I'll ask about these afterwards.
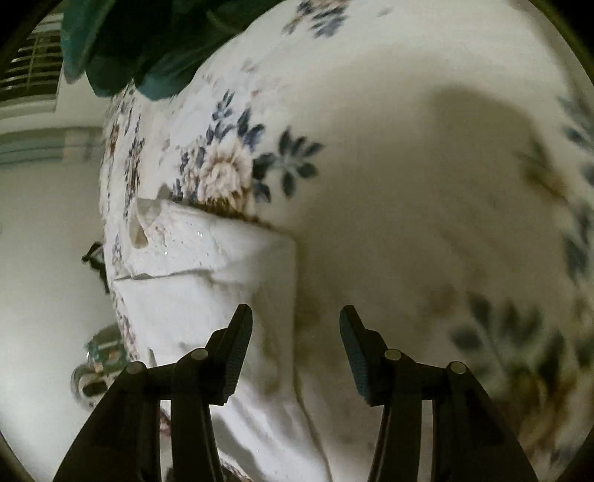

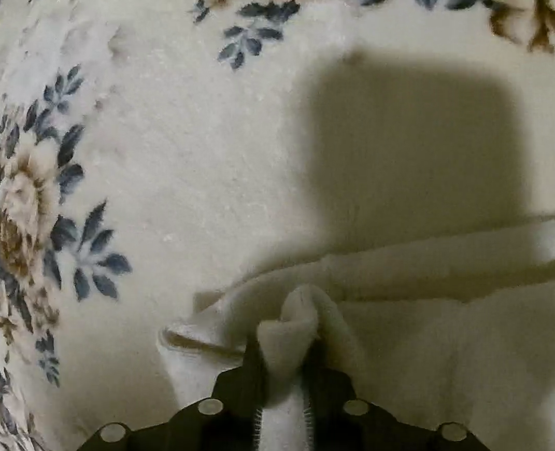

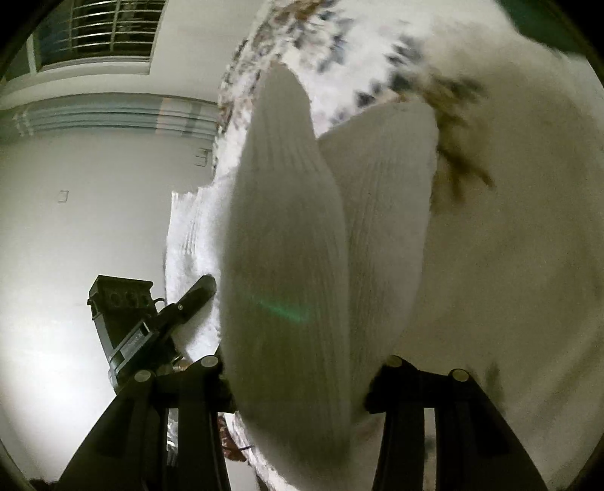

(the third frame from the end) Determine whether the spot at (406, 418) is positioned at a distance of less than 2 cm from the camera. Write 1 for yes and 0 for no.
0

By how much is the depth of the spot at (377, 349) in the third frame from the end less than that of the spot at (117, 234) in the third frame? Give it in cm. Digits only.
120.2

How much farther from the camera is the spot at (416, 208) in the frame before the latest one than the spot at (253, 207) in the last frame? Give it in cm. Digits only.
2.3

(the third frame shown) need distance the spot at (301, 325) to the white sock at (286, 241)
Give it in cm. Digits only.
3.0

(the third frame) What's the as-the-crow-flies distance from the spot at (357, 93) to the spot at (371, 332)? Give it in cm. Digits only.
23.5

